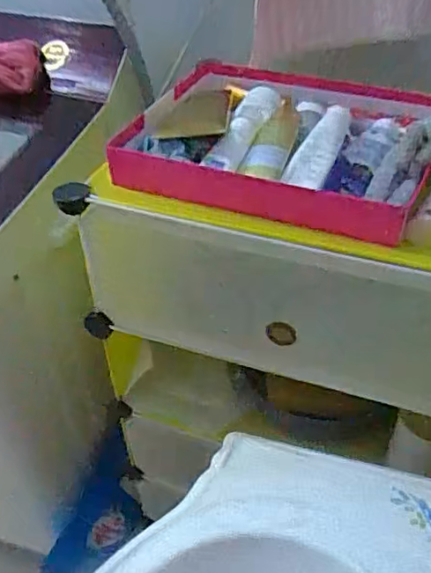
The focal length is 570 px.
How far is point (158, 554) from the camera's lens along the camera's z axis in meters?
0.507

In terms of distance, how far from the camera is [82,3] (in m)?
0.834

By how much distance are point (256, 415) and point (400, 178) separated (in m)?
0.372

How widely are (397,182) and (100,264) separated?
0.312 metres

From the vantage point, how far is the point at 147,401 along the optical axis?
800 millimetres

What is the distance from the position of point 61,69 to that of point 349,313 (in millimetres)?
556

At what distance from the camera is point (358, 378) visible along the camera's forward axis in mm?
562

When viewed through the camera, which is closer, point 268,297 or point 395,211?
point 395,211

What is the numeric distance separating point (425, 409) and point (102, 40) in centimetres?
65.4

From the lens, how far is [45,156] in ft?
2.387

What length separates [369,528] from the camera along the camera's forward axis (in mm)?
509

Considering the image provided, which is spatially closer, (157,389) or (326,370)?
(326,370)

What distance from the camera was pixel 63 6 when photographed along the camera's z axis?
0.848 meters

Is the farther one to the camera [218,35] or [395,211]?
[218,35]

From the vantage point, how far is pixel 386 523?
0.511 m

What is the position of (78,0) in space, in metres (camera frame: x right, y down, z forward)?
(-0.189, -0.387, 0.836)

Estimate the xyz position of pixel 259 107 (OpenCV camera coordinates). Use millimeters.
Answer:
(47, -185, 631)

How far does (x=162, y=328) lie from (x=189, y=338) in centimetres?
3.5

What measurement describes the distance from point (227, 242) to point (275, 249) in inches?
1.80

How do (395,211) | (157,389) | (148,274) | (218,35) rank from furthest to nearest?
(218,35)
(157,389)
(148,274)
(395,211)

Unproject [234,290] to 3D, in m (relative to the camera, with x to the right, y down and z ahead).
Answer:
(0.019, 0.006, 0.570)

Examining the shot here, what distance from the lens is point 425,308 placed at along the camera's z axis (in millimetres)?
484

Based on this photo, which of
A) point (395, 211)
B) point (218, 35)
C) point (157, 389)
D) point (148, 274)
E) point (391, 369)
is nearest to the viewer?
point (395, 211)
